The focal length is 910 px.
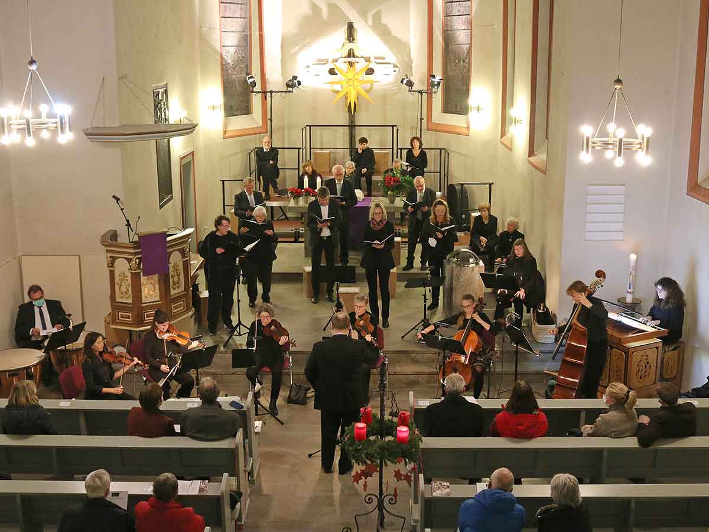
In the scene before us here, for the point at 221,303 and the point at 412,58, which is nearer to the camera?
the point at 221,303

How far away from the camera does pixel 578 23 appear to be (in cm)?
1048

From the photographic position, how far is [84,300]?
11266 mm

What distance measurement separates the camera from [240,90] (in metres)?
16.9

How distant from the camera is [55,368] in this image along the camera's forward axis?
10.5 metres

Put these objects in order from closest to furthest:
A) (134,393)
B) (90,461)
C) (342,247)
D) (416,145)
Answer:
(90,461)
(134,393)
(342,247)
(416,145)

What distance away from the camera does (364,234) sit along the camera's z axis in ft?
37.2

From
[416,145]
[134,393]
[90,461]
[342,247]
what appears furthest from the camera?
[416,145]

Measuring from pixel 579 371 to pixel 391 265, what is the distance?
9.56 ft

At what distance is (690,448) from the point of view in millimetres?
7195

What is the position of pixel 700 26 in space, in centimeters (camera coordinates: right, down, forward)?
(378, -261, 991)

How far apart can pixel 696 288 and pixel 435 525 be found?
500 cm

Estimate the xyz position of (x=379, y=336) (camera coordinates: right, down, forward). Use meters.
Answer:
(0.25, 0.72, 9.30)

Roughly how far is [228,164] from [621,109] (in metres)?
8.05

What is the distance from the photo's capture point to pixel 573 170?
1098 cm

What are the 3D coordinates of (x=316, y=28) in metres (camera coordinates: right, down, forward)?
(-0.75, -4.73, 18.09)

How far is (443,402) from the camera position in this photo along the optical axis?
7.46 m

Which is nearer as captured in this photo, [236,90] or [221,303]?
[221,303]

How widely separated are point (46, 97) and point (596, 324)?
675cm

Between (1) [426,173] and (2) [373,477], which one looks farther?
(1) [426,173]

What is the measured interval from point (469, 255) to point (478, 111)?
218 inches

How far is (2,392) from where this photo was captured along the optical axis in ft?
31.1

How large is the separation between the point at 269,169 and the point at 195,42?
2532mm
